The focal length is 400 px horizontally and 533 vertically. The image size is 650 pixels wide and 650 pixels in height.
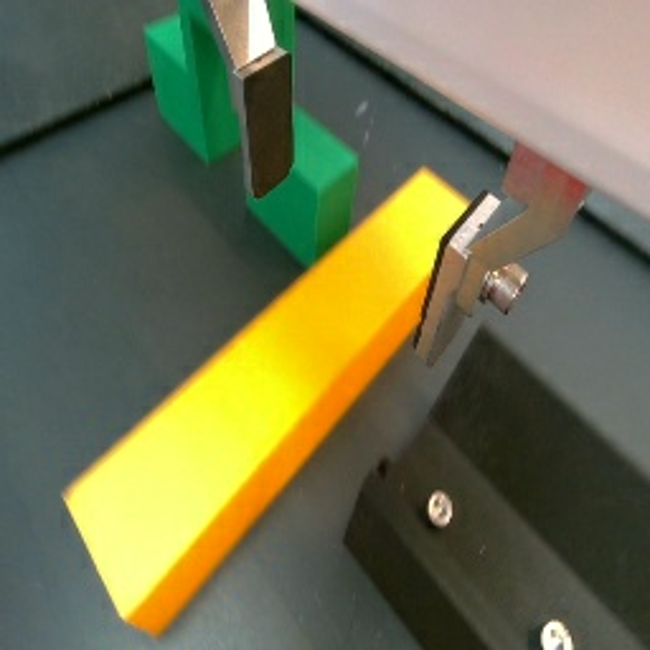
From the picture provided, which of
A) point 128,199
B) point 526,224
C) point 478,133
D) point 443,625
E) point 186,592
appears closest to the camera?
point 526,224

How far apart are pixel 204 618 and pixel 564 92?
0.16m

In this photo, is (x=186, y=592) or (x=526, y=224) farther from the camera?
(x=186, y=592)

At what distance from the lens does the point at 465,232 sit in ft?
0.37

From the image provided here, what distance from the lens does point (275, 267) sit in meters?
0.23

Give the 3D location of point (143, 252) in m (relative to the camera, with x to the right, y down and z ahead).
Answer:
(-0.100, -0.032, 0.227)

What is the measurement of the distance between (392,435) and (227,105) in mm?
189

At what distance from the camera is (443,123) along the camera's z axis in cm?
31.1

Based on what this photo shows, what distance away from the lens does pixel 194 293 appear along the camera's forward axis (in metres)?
0.22

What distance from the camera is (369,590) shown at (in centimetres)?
15.5

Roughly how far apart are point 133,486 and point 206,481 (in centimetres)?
2.4

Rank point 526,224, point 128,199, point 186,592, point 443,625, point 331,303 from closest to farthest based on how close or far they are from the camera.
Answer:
point 526,224 < point 443,625 < point 186,592 < point 331,303 < point 128,199

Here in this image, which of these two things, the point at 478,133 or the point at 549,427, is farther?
the point at 478,133

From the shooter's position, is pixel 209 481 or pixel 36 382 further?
pixel 36 382

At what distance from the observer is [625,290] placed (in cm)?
24.1

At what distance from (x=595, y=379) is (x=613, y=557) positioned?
0.272 feet

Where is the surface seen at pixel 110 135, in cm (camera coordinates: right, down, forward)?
(-14.4, -10.0, 27.4)

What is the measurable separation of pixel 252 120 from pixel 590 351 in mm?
202

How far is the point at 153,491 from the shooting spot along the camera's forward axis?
129 mm

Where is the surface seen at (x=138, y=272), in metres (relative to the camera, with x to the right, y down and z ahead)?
(-0.099, -0.023, 0.219)

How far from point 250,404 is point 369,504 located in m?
0.05

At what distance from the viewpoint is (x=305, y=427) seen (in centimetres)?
15.5

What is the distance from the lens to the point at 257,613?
0.487 feet
